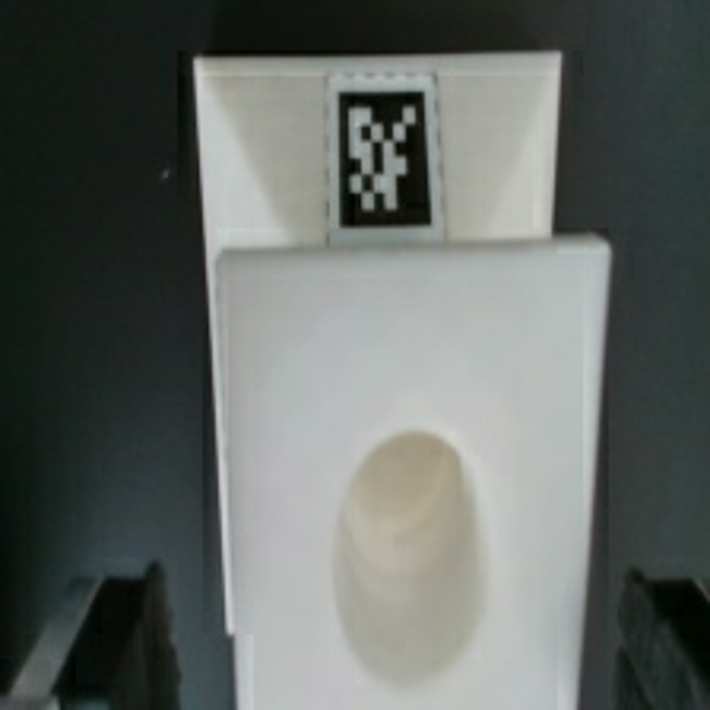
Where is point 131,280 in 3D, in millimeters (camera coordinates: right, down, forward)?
(-61, -10, 134)

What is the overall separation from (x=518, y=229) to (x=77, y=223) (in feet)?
0.366

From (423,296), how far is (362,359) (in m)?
0.010

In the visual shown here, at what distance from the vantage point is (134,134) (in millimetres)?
128

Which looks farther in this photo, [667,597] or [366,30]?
[366,30]

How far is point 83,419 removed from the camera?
0.139 m

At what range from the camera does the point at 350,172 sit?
4.37 inches

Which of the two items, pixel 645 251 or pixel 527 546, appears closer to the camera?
pixel 527 546

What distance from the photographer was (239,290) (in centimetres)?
7.0

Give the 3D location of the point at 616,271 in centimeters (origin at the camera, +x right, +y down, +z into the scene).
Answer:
(7.1, -1.2, 13.9)

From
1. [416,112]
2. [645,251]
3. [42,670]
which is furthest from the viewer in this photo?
[645,251]

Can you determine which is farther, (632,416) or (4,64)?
(632,416)

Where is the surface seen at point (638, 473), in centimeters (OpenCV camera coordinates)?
(8.3, 2.1, 15.0)

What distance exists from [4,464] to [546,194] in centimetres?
15.1

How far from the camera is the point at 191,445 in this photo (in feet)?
0.466

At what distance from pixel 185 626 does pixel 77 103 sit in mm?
87

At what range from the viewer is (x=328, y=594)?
78mm

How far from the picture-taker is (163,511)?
145mm

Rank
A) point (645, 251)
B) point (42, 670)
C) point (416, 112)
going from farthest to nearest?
point (645, 251) > point (416, 112) > point (42, 670)

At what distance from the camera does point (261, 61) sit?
11.6cm

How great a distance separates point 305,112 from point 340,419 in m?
0.057

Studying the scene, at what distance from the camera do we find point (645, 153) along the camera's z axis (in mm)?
134

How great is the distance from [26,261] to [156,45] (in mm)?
48
